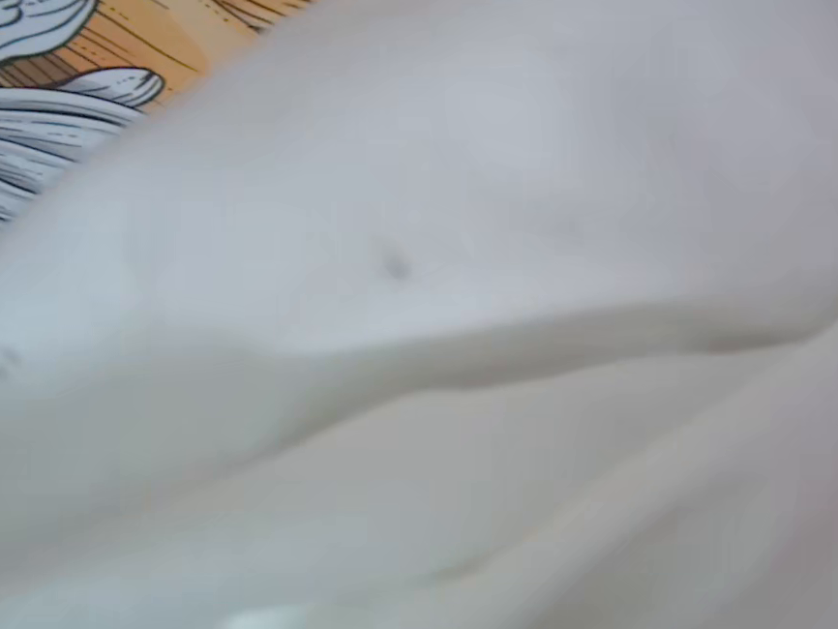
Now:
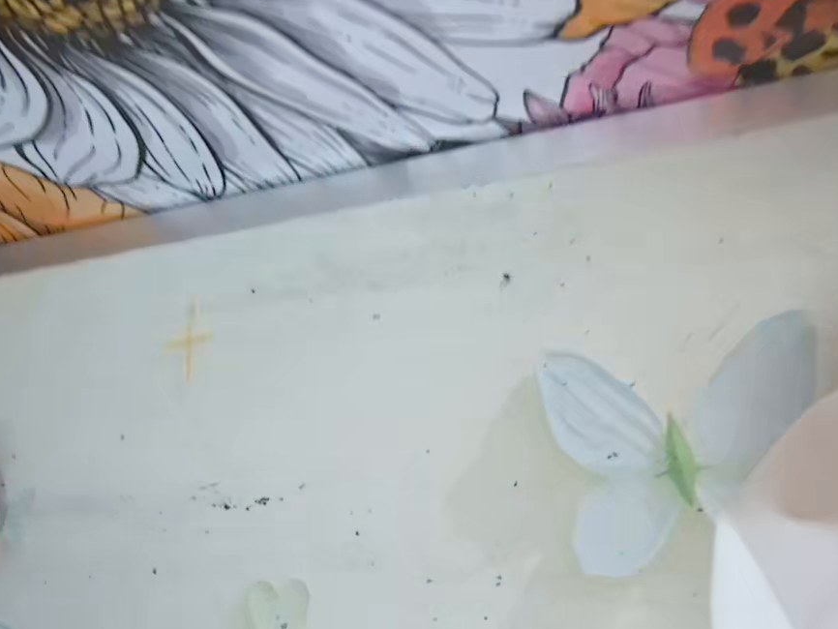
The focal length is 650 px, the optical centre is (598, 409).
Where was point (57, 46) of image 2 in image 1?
out of view
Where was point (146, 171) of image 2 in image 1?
out of view
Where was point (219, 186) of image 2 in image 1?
out of view
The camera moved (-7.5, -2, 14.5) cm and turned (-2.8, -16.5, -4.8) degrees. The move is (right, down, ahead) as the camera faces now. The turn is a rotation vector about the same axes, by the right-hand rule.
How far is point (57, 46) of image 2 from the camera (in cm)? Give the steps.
Same point in image 1: out of view, so can't triangulate
Estimated depth ≈ 24.1 cm
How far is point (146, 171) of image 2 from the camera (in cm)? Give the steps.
Same point in image 1: out of view, so can't triangulate
Estimated depth ≈ 32.9 cm
